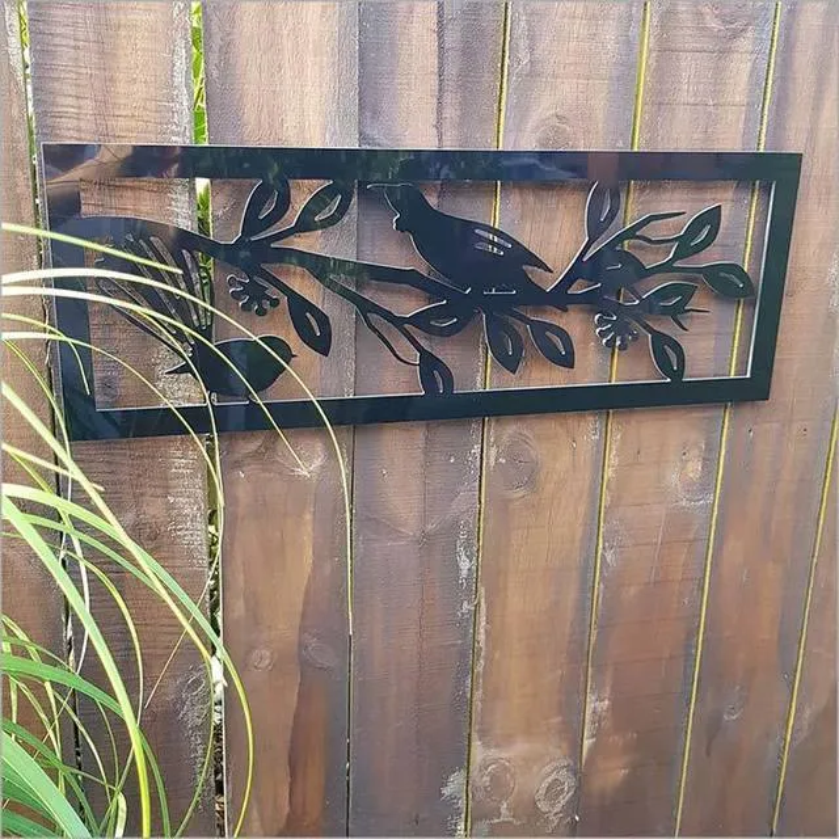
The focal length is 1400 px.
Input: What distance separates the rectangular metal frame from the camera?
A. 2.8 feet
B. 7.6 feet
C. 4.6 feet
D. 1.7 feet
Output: C. 4.6 feet
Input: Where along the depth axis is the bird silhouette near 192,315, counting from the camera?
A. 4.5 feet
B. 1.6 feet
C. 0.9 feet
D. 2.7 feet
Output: A. 4.5 feet
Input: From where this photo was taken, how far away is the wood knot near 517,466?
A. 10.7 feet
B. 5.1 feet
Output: B. 5.1 feet
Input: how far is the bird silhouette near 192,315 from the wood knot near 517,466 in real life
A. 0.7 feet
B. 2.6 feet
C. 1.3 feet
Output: C. 1.3 feet
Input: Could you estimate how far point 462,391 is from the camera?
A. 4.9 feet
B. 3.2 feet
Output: A. 4.9 feet
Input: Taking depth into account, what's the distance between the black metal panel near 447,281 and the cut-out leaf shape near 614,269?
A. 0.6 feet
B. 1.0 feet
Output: A. 0.6 feet
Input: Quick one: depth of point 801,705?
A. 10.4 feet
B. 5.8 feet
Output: B. 5.8 feet
